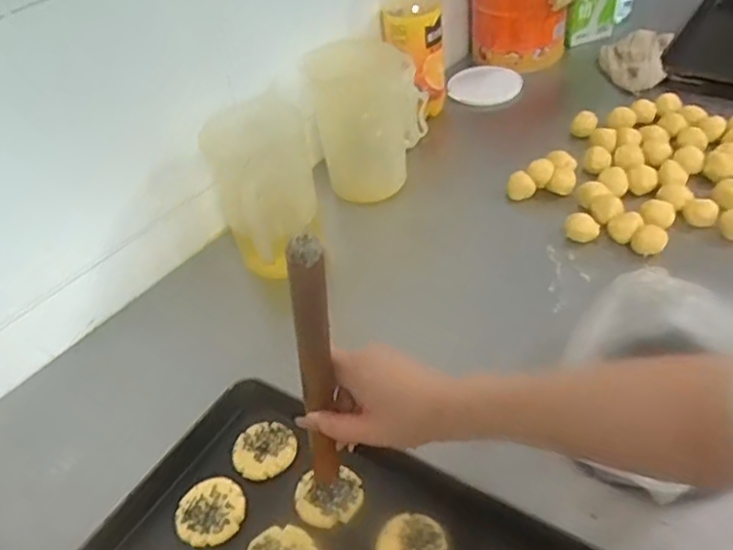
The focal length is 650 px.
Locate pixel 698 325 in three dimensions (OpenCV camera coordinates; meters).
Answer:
(0.350, 0.053, 0.679)

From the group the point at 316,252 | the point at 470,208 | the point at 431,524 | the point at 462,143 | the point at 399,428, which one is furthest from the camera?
the point at 462,143

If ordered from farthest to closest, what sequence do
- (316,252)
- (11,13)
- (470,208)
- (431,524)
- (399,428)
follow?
1. (470,208)
2. (11,13)
3. (431,524)
4. (399,428)
5. (316,252)

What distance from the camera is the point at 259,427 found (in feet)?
2.284

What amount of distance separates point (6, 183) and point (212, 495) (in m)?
0.447

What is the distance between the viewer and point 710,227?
0.835m

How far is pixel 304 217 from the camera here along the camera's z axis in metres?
0.878

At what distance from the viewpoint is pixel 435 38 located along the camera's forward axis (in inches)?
41.28

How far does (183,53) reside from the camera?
0.800m

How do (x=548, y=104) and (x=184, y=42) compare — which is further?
(x=548, y=104)

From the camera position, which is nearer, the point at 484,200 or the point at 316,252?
the point at 316,252

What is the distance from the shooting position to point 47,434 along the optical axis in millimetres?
722

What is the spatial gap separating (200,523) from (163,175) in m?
0.451

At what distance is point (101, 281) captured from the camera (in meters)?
0.868

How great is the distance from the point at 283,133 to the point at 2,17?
32.2 cm

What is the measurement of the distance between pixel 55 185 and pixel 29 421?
283 millimetres

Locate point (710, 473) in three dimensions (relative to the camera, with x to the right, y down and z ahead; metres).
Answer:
(0.210, 0.121, 0.392)

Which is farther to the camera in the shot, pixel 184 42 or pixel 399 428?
pixel 184 42

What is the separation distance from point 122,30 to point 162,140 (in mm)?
140

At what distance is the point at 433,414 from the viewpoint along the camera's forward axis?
1.550 ft

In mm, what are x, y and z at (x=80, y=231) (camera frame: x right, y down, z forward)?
(-364, -55, 836)

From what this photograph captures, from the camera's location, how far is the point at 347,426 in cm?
50.5

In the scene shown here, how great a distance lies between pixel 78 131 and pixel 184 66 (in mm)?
149
